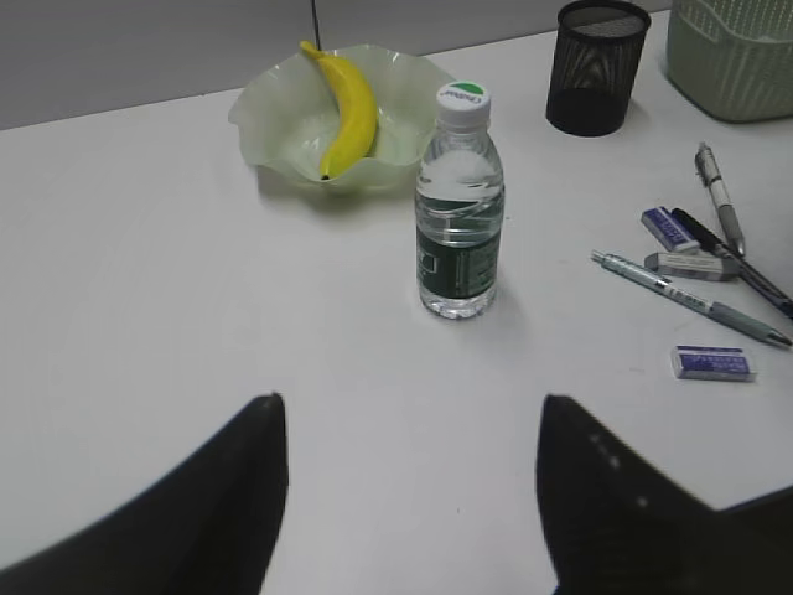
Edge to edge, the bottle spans 5.7 cm.
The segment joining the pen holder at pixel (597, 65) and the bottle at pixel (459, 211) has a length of 27.1 cm.
